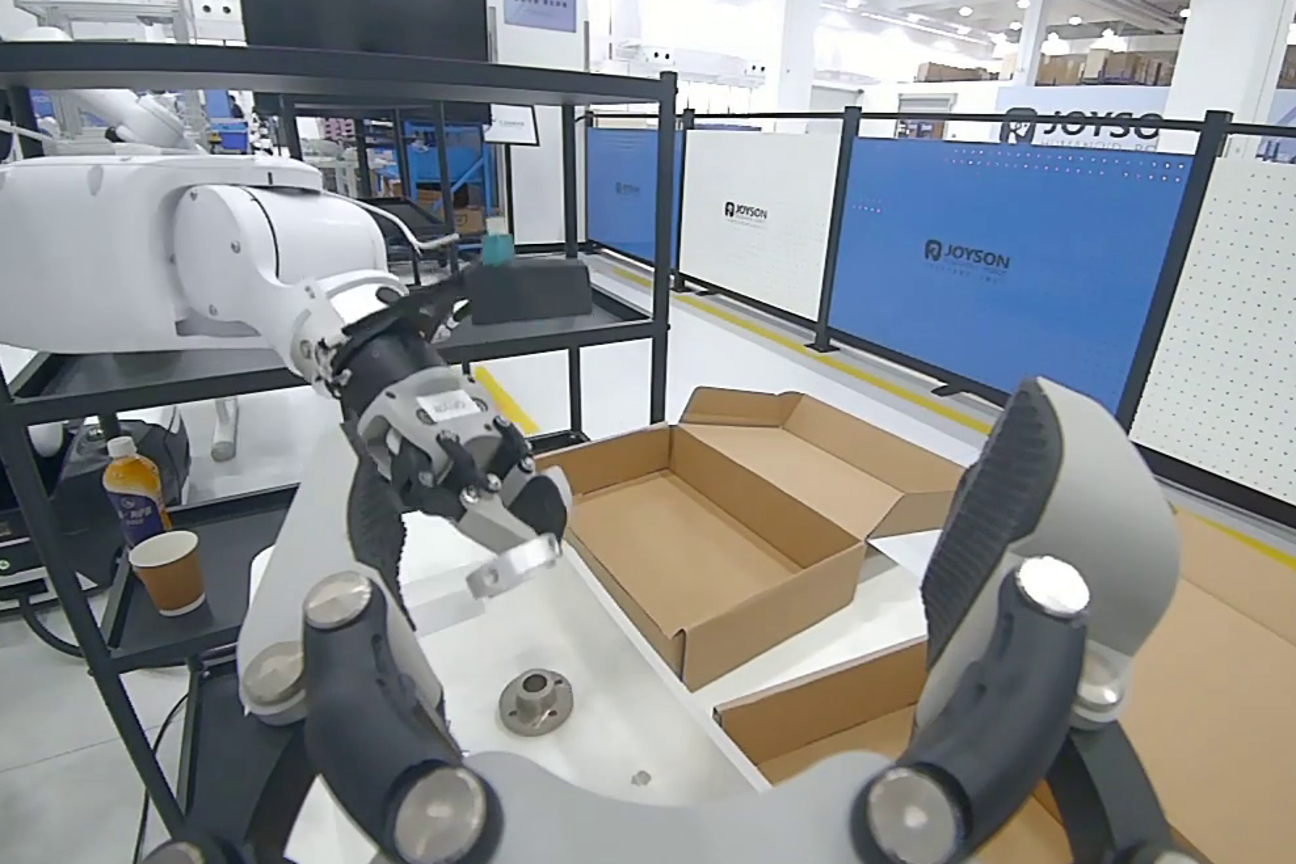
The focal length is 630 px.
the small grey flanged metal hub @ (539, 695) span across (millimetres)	53
